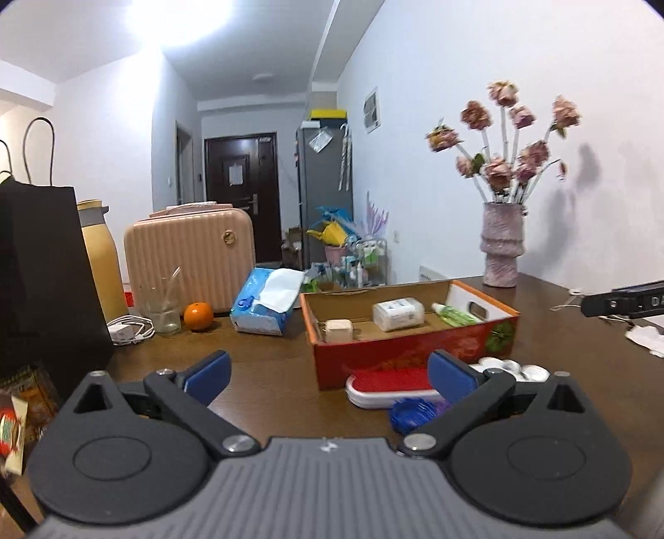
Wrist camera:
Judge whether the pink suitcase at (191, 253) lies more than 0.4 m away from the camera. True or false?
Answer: True
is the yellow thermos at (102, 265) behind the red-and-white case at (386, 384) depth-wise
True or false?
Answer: True
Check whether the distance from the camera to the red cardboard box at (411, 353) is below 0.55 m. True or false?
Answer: True
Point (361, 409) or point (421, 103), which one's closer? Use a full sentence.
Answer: Weighing point (421, 103) against point (361, 409) for camera distance, the nearer is point (361, 409).
